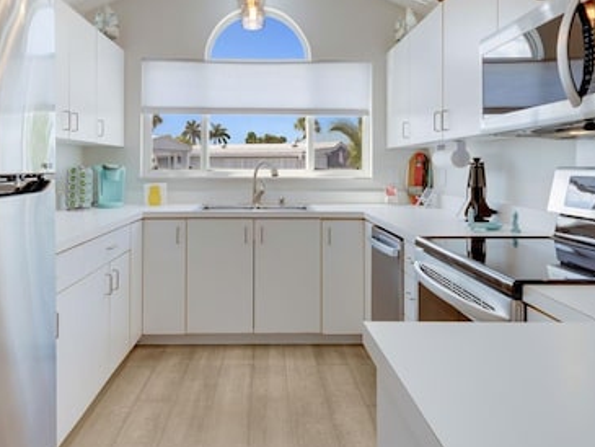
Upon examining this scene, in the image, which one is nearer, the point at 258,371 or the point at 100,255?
the point at 100,255

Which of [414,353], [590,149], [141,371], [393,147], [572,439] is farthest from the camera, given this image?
[393,147]

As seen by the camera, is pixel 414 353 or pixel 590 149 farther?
pixel 590 149

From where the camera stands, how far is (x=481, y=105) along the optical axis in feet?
7.37

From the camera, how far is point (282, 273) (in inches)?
138

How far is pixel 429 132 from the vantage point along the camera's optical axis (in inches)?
118

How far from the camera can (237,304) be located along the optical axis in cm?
349

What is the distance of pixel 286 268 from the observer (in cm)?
350

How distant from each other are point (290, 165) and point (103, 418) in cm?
232

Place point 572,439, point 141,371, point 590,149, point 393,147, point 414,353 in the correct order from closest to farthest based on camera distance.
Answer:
point 572,439 → point 414,353 → point 590,149 → point 141,371 → point 393,147

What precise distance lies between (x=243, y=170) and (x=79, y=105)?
57.3 inches

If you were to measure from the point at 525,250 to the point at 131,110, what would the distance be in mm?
3050

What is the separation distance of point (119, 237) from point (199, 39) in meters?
1.83

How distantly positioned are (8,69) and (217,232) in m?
2.46

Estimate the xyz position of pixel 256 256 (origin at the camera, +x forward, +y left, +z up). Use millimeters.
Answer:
(3482, 266, -207)

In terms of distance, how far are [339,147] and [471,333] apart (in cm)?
340

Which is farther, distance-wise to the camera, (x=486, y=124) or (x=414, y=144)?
(x=414, y=144)

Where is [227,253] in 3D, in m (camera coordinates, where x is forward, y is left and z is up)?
(3.46, 0.45, -0.19)

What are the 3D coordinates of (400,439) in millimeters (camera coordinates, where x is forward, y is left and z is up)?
(926, -165, -349)

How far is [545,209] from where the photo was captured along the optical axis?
252 centimetres

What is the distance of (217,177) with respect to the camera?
4065 mm

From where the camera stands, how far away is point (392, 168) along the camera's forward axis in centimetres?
419

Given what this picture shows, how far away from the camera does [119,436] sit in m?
2.33
